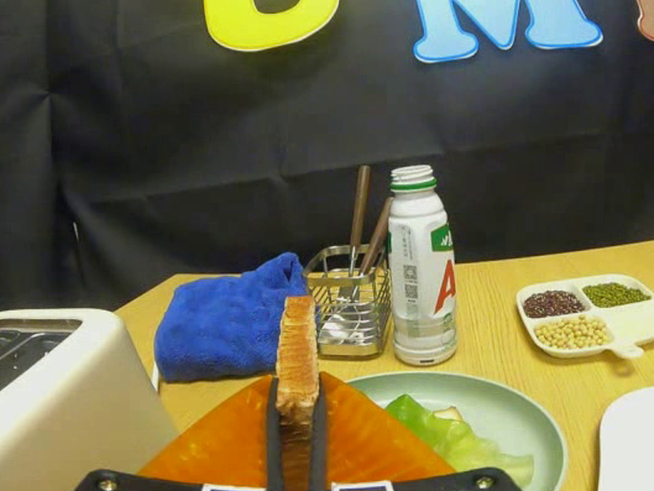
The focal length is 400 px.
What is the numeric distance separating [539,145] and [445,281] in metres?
0.45

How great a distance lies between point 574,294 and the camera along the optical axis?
1.355ft

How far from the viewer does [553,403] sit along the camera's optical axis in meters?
0.27

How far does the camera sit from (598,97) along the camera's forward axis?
564 mm

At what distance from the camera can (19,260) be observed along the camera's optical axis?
776mm

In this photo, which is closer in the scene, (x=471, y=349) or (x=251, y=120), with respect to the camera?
(x=471, y=349)

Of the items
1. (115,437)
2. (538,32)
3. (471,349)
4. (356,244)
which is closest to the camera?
(115,437)

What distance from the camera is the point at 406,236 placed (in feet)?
1.10

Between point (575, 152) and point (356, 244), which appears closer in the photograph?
point (356, 244)

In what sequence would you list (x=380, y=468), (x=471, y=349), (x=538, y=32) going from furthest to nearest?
(x=538, y=32)
(x=471, y=349)
(x=380, y=468)

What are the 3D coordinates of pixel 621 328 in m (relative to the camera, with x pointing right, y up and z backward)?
(0.299, -0.102, -0.323)

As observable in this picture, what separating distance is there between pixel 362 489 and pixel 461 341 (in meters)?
0.36

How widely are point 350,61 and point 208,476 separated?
0.73m

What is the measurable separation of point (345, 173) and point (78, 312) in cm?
59.7

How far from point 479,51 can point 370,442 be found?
713 mm

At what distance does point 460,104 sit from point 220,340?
568 mm

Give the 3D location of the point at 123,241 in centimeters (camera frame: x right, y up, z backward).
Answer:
(-48.8, 0.4, -88.7)

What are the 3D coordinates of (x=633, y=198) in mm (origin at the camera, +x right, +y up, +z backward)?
(588, 88, -605)

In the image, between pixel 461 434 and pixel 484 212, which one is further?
pixel 484 212

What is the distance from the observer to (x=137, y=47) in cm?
72.8

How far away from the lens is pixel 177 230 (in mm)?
838

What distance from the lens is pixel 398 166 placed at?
27.22 inches

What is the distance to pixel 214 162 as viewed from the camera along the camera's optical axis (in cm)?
77.1
